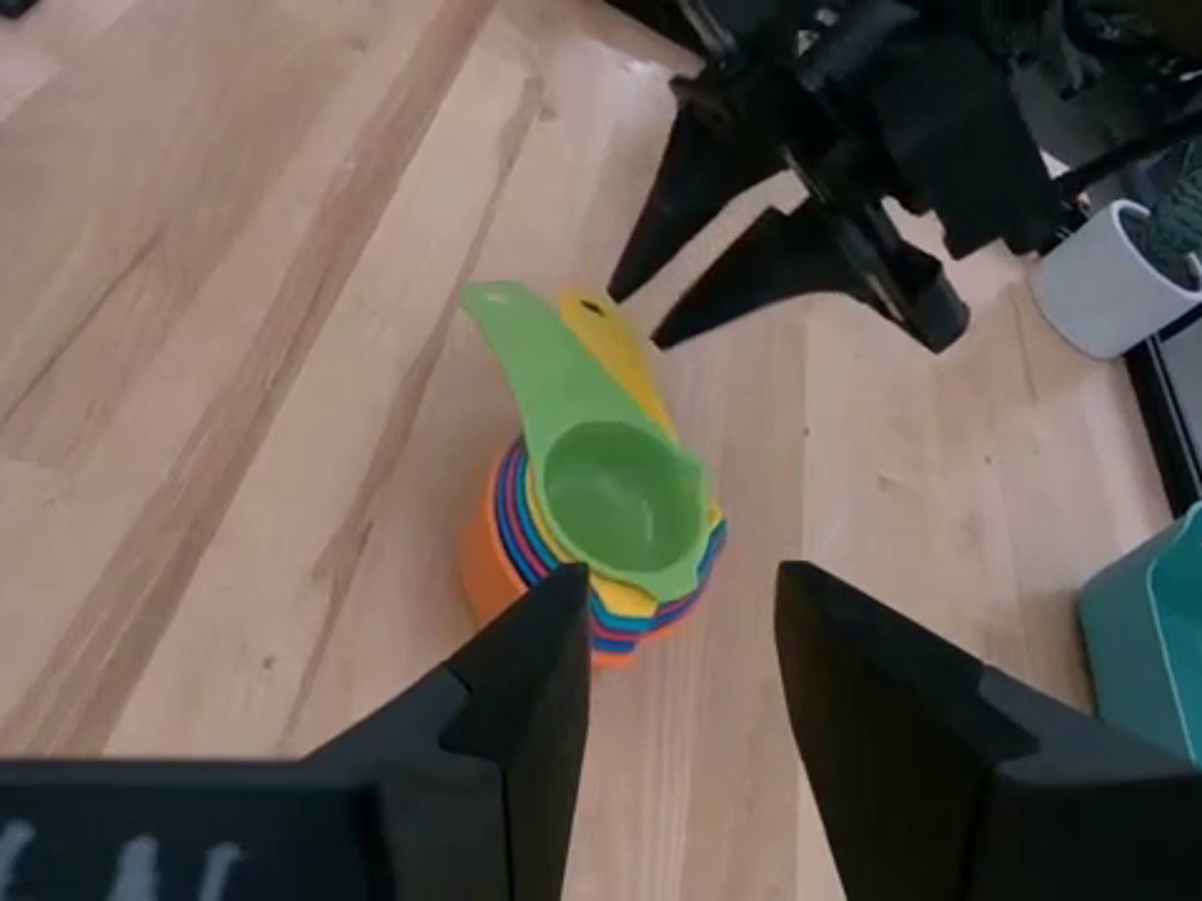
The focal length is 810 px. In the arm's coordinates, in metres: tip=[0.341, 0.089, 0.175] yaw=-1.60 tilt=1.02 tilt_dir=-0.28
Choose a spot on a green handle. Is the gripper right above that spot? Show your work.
Green handle: at (512, 339)
Going straight down, the gripper lands at: (414, 827)
Error right in the picture ≈ 0.001 m
Error up in the picture ≈ 0.142 m
Picture right, in the arm's axes = (cos(yaw), sin(yaw)) = (cos(-1.60), sin(-1.60)) = (-0.029, -1.000)
Picture up, in the arm's axes = (-sin(yaw), cos(yaw)) = (1.000, -0.029)
Move = error right × picture right + error up × picture up = 0.001 × (-0.029, -1.000) + 0.142 × (1.000, -0.029) = (0.142, -0.005) m
New position = tip + move = (0.341, 0.089) + (0.142, -0.005) = (0.483, 0.084) m
Length of the move = √(0.142² + (-0.005)²) = 0.142 m
Lined up (within 0.02 m)? 0.142 ≥ 0.02, so no
